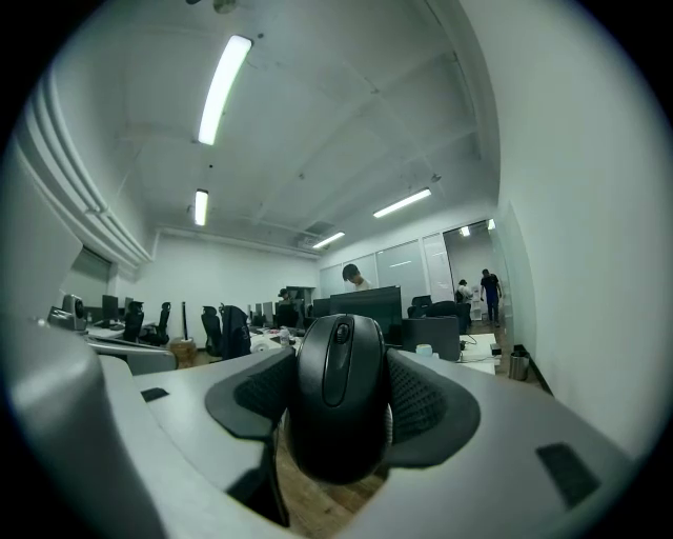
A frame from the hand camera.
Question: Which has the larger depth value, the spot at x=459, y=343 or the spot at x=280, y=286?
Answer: The spot at x=280, y=286

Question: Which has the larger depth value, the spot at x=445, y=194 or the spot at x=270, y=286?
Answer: The spot at x=270, y=286

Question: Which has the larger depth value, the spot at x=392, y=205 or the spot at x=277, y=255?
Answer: The spot at x=277, y=255

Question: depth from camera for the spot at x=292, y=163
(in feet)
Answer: 9.6 ft

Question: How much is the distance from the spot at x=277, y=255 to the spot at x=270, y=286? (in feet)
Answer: 3.9 ft

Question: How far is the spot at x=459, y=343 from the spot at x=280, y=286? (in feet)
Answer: 18.1 ft

